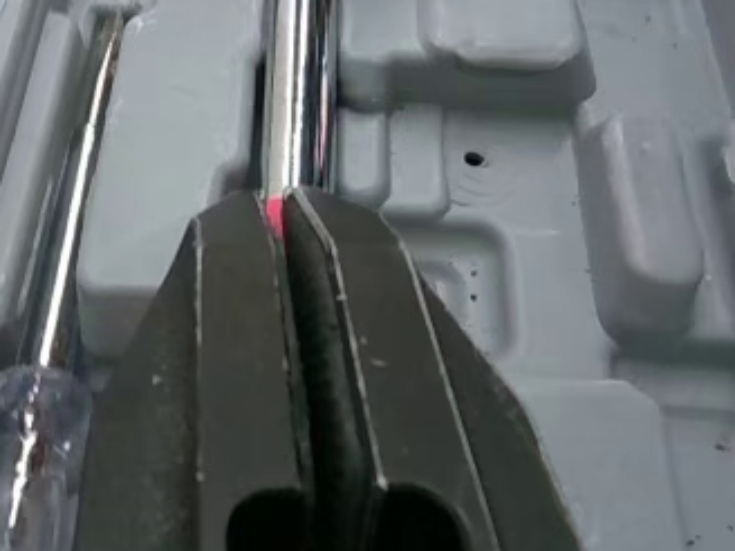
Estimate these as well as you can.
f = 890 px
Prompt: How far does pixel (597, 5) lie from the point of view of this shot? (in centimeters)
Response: I'd say 14.4 cm.

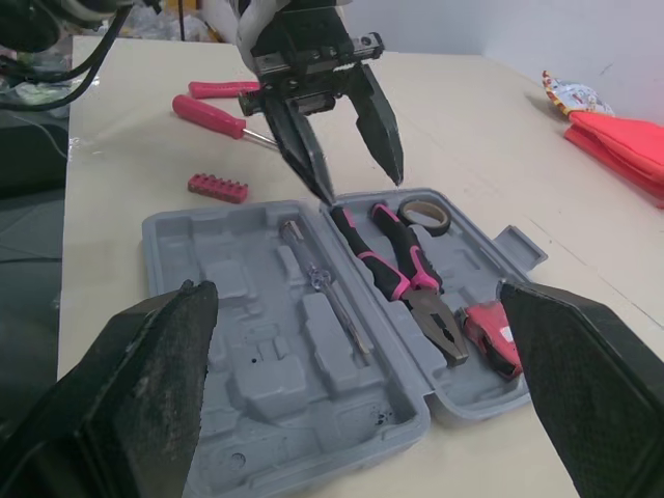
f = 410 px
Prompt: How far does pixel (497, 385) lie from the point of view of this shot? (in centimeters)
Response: I'd say 23.3 cm.

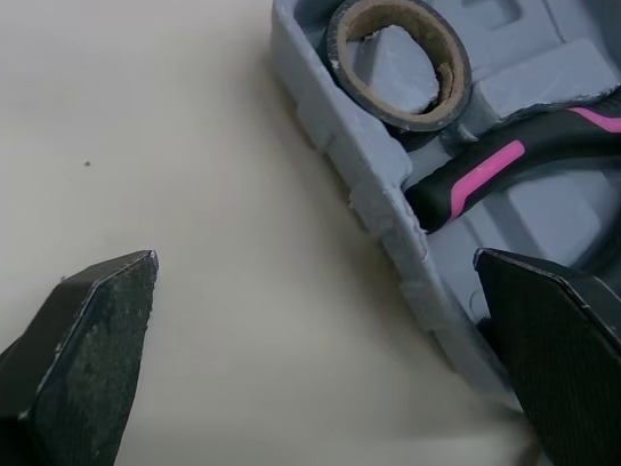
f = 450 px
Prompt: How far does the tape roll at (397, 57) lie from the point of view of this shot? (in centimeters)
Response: I'd say 11.1 cm.

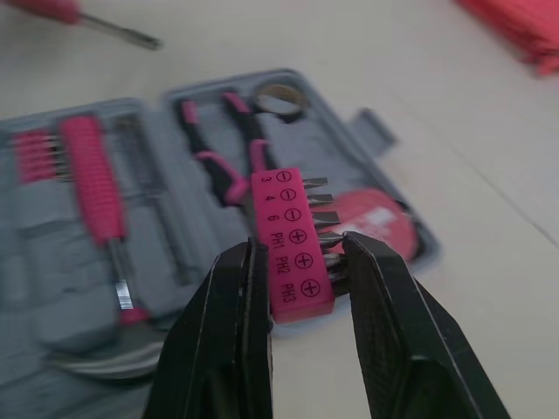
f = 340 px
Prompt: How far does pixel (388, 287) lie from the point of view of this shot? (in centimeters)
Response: I'd say 6.8 cm.

